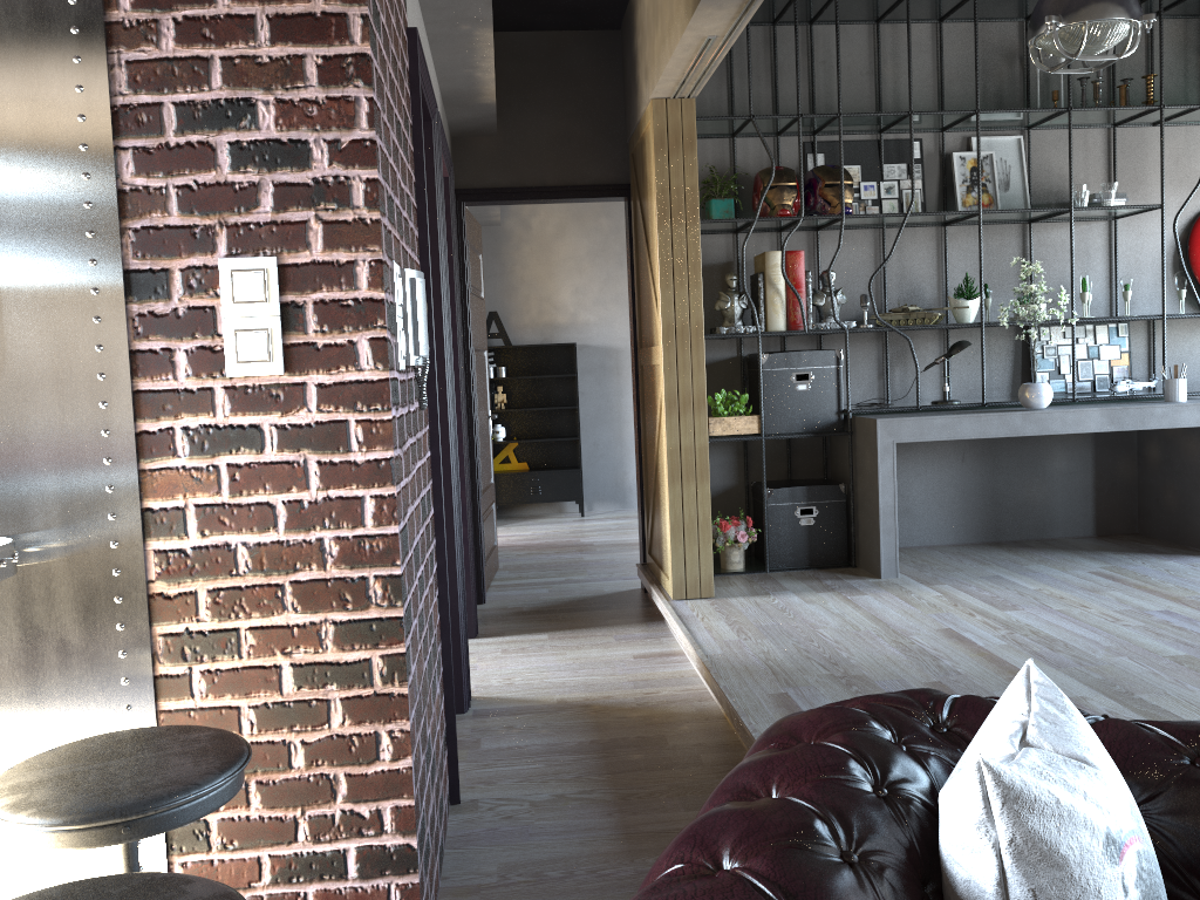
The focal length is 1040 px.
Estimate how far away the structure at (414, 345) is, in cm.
282.8
